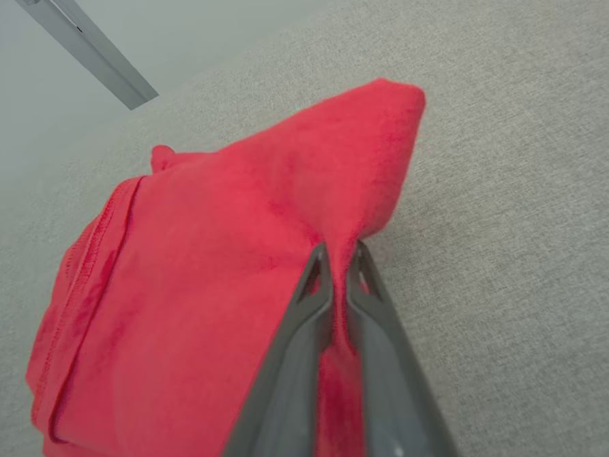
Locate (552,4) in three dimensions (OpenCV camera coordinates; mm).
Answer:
(173, -157, 216)

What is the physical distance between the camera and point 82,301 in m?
0.184

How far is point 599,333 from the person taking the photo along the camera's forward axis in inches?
4.93

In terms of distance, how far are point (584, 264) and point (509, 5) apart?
0.206 m

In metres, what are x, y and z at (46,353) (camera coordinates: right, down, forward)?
(-0.143, 0.070, 0.192)

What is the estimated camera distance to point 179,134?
0.312 meters

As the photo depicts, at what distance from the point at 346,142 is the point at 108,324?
0.148 m

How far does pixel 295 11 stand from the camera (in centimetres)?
60.5

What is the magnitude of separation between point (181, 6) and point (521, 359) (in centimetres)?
69.8

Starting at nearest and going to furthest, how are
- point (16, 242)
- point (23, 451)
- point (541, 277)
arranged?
point (541, 277) < point (23, 451) < point (16, 242)

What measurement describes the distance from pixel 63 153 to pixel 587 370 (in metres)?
0.530

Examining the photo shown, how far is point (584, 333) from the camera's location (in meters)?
0.128

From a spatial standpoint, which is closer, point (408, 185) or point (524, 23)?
point (408, 185)

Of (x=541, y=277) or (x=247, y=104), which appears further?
(x=247, y=104)

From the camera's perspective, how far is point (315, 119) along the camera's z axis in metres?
0.113

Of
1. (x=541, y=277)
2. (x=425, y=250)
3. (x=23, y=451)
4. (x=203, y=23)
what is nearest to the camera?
(x=541, y=277)

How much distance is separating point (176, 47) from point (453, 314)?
688 millimetres

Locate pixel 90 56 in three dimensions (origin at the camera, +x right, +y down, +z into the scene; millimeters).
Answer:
(-393, -317, 627)

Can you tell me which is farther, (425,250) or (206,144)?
(206,144)

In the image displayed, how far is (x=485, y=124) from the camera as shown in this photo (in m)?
0.187

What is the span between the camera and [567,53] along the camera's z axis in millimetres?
190

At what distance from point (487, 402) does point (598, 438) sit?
39 mm

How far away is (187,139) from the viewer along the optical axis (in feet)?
0.988
